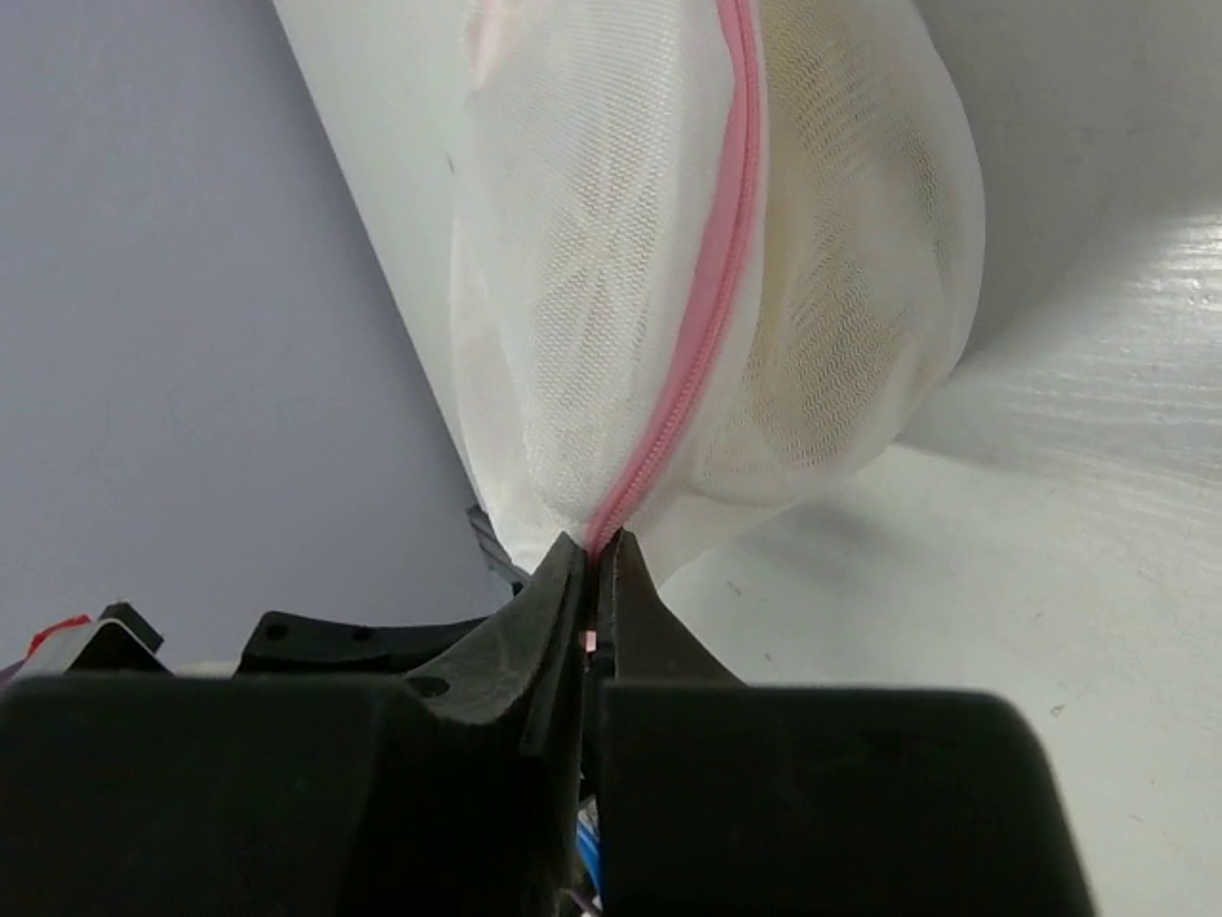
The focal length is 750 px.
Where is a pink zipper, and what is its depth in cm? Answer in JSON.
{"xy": [732, 220], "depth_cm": 12.4}
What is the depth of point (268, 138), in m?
0.59
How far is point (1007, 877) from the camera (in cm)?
2.8
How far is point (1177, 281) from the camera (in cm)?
15.6
